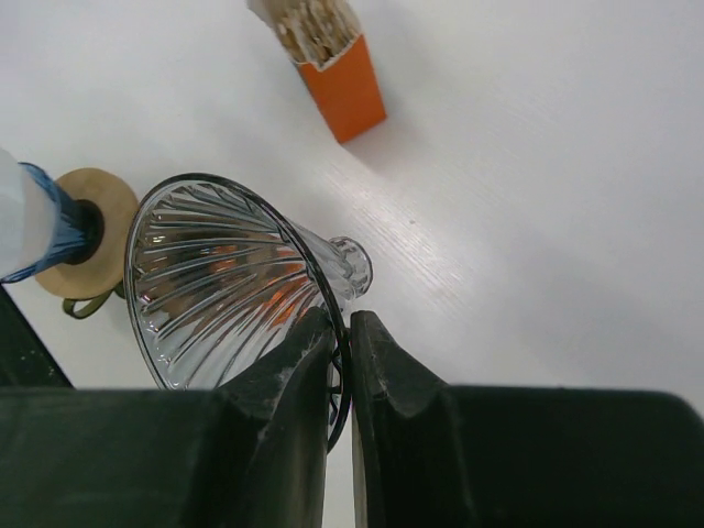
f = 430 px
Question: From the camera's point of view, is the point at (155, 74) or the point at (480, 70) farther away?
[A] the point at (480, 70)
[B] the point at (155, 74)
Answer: [B] the point at (155, 74)

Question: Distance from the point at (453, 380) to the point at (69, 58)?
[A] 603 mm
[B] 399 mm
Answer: [A] 603 mm

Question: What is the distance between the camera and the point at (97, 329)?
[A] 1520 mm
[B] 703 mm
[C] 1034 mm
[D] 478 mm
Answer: [D] 478 mm

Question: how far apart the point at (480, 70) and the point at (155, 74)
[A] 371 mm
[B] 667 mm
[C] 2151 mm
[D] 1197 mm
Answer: [A] 371 mm

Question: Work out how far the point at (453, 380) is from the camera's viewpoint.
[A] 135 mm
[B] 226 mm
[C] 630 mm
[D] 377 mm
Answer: [D] 377 mm

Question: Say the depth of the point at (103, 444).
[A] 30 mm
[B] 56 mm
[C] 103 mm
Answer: [A] 30 mm

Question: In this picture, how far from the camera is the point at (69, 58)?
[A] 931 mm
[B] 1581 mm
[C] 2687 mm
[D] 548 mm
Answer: [D] 548 mm

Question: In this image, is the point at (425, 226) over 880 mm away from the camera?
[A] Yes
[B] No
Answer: [B] No

